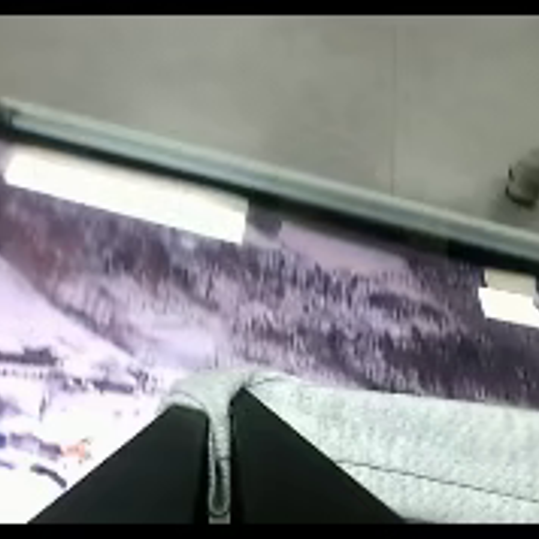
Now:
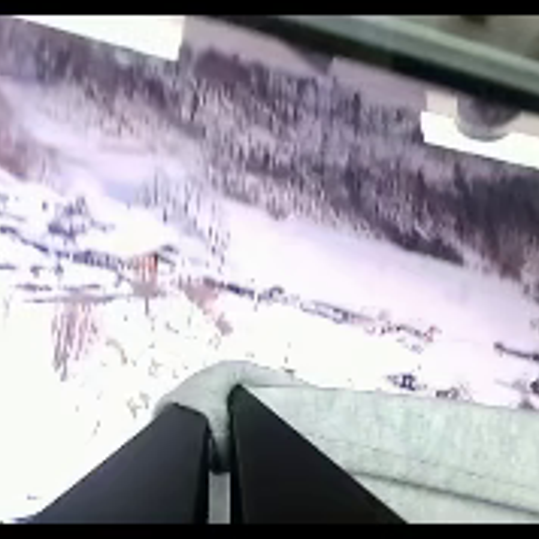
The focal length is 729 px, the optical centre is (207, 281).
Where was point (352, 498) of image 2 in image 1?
on the gripper
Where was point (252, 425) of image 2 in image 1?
on the gripper
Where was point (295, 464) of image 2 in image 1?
on the gripper
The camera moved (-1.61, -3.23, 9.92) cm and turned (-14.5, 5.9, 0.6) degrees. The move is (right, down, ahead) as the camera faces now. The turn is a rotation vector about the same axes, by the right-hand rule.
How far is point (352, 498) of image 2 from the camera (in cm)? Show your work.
In image 1: it moves with the camera, so can't triangulate
Depth by eye: about 11.1 cm
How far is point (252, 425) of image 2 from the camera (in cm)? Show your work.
In image 1: it moves with the camera, so can't triangulate
Depth by eye: about 14.4 cm
